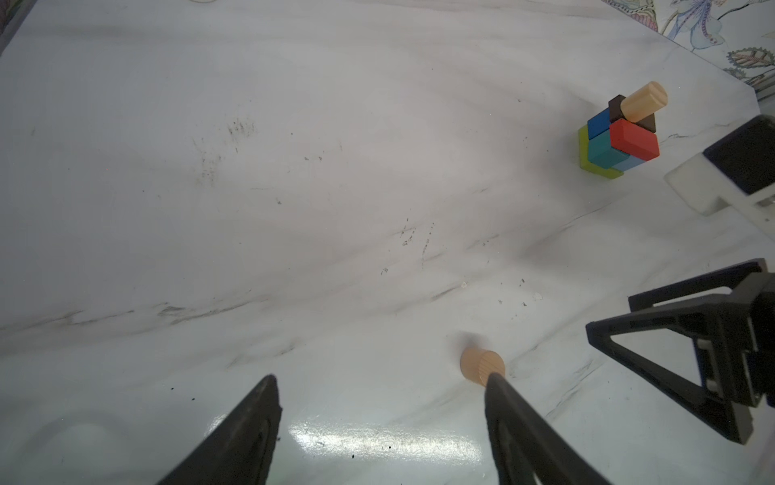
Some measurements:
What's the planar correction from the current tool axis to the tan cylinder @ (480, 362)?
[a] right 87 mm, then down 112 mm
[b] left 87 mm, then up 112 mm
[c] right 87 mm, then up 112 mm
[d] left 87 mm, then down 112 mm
a

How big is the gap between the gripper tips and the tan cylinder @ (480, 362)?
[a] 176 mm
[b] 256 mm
a

